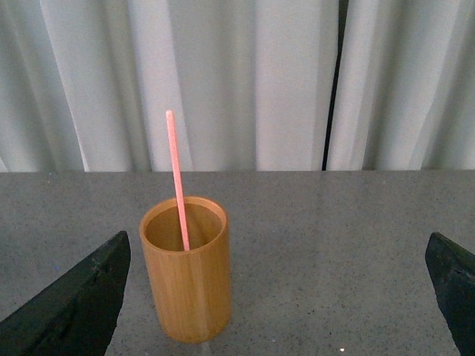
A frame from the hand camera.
Lining my fingers up with the holder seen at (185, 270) takes a sideways move of 5.6 cm left.
Seen from the hand camera, aiming at the holder calls for a shift down.
